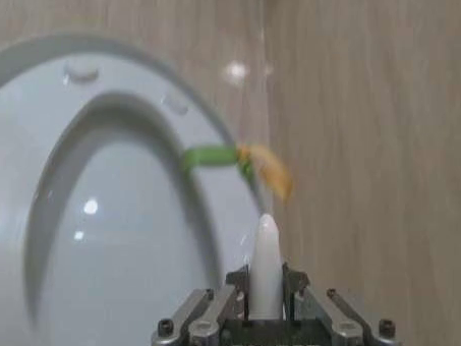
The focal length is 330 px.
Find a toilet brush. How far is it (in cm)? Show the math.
Position in the image: (266, 265)
Edge pixels: (250, 266), (281, 267)
Apparent size = sqrt((281 - 250)^2 + (267 - 266)^2) = 31 px
Physical size: about 1.8 cm
Depth = focal length * physical size / apparent size = 330 * 1.8 / 31 = 19.2 cm
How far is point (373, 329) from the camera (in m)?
0.130
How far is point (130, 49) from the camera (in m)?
0.540
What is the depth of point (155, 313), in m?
0.397
